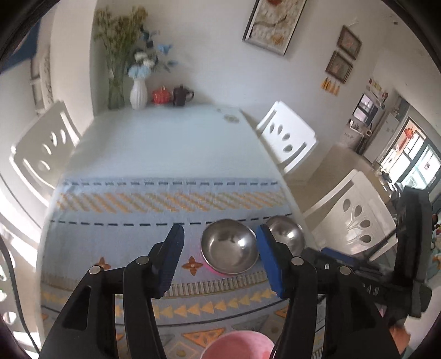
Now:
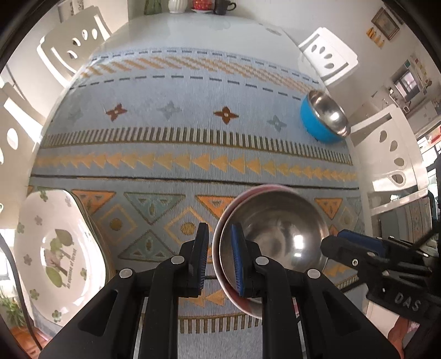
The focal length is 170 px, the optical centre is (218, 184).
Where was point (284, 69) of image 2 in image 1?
[243, 181]
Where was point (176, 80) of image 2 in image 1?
[144, 228]
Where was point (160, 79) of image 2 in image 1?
[130, 228]
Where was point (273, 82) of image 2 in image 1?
[231, 207]
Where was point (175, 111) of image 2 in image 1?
hidden
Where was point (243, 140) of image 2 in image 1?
[209, 287]
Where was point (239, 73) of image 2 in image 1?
[199, 208]
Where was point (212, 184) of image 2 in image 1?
[191, 325]
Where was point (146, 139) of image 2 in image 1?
hidden
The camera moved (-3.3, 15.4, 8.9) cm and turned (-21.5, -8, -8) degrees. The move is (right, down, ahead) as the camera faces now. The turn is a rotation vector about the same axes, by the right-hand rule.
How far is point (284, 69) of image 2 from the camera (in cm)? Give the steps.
Match in image 1: (243, 181)
Lens distortion: too large to triangulate
Estimated depth ≈ 39.1 cm
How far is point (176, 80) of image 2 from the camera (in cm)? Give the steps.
Match in image 1: (144, 228)
Lens distortion: too large to triangulate
Estimated depth ≈ 29.1 cm
